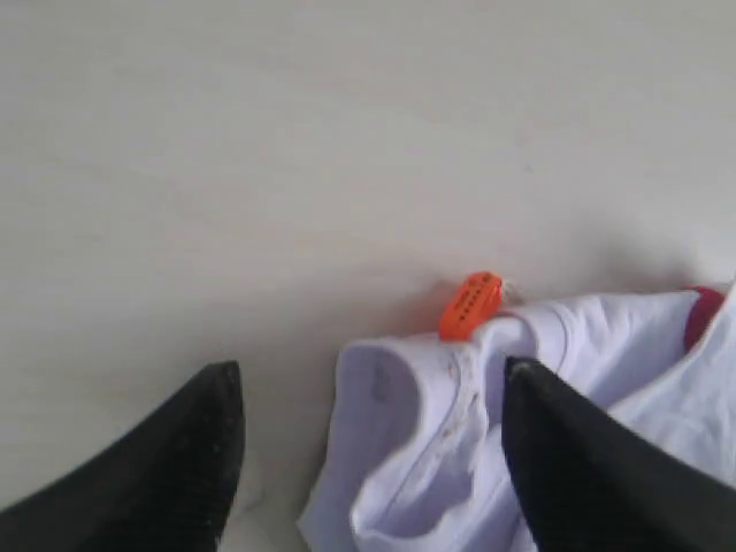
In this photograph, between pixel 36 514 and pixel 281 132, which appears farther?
pixel 281 132

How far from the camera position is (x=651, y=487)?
0.231 ft

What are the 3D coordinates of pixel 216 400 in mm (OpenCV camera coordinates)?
(-26, 27, 100)

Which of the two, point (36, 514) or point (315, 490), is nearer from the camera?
point (36, 514)

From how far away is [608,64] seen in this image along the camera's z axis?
1.146 feet

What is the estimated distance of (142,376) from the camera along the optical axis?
0.620 feet

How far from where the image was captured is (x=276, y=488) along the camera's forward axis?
0.20 m

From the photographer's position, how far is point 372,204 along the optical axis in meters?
0.24

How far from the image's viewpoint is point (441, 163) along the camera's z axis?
0.889 ft

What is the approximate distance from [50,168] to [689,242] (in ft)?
1.10

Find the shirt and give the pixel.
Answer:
(414,461)

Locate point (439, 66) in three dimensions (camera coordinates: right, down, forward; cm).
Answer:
(3.7, -9.2, 28.4)

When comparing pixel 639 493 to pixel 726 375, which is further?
pixel 726 375

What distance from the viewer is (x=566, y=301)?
10.02 inches

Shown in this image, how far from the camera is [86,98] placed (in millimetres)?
199

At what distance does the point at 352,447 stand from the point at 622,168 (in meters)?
0.23

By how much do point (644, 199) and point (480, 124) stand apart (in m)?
0.12

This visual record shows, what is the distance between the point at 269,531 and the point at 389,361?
7.2cm

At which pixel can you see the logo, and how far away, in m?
(704, 316), 0.286 m

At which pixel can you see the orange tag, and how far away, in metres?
[470,306], 0.222 metres
